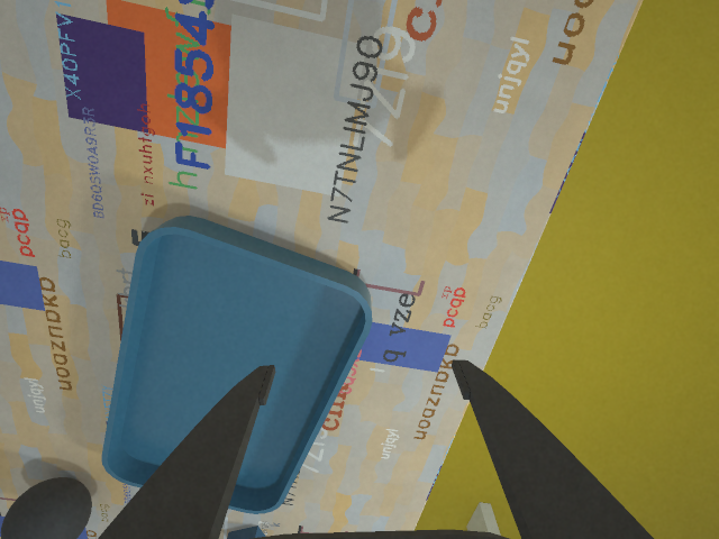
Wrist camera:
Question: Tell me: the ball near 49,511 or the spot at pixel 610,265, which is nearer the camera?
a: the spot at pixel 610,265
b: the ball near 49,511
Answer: b

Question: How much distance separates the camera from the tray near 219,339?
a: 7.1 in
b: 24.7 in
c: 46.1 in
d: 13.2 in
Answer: d

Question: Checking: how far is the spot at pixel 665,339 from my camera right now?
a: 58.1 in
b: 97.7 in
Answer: a

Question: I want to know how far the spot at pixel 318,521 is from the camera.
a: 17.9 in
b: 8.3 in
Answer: a

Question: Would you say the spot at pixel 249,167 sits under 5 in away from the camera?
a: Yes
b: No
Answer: b

